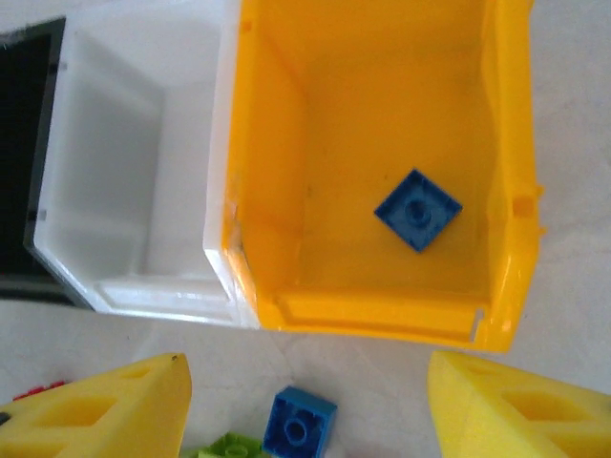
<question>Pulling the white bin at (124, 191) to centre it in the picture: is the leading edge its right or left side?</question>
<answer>right</answer>
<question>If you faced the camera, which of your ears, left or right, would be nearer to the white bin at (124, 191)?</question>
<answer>right</answer>
